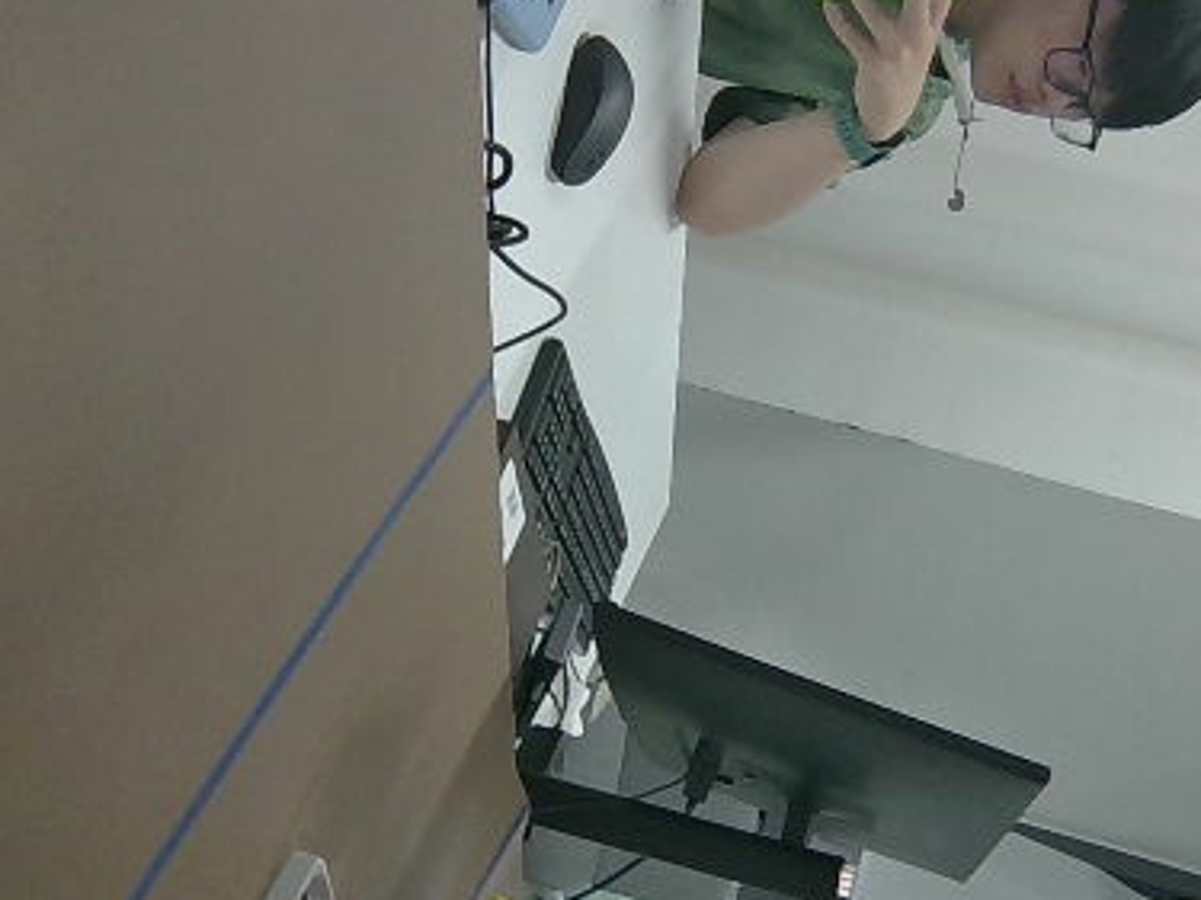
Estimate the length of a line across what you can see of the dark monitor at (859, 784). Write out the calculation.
Real size ~ 31.3 cm
Edge pixels: (610, 691), (999, 837)
Size in pixels = sqrt((999 - 610)**2 + (837 - 691)**2) = 415 px
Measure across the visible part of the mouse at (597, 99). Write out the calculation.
Real size ~ 10.3 cm
Edge pixels: (578, 183), (610, 43)
Size in pixels = sqrt((610 - 578)**2 + (183 - 43)**2) = 144 px
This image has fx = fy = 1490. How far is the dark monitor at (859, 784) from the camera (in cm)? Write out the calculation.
Depth = focal length * real size / size in pixels = 1490 * 31.3 / 415 = 112.4 cm
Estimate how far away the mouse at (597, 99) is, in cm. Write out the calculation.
Depth = focal length * real size / size in pixels = 1490 * 10.3 / 144 = 106.6 cm
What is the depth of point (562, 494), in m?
1.273
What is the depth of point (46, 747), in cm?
46.5
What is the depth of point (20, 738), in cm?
45.0
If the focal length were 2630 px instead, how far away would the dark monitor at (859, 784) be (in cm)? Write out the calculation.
Depth = focal length * real size / size in pixels = 2630 * 31.3 / 415 = 198.4 cm
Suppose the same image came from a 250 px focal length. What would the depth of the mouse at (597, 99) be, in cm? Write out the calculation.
Depth = focal length * real size / size in pixels = 250 * 10.3 / 144 = 17.9 cm
